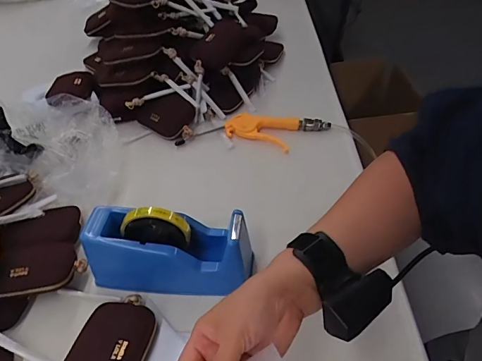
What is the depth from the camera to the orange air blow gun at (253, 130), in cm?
73.5
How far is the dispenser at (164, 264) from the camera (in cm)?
49.2
